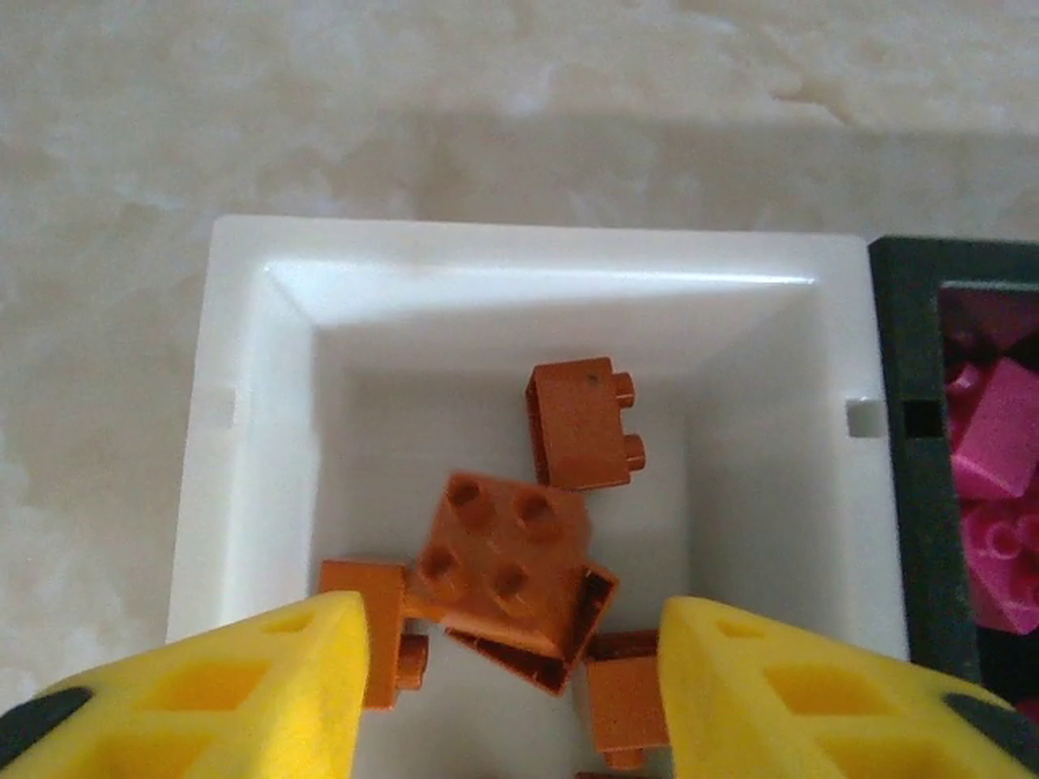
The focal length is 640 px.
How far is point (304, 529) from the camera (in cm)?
14.0
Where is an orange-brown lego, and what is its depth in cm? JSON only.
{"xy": [575, 398], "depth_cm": 15.6}
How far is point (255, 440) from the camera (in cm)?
11.1
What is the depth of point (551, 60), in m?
0.21
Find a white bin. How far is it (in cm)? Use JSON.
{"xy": [369, 349], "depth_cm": 15.8}
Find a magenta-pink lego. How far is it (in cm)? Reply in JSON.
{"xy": [997, 426], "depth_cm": 15.9}
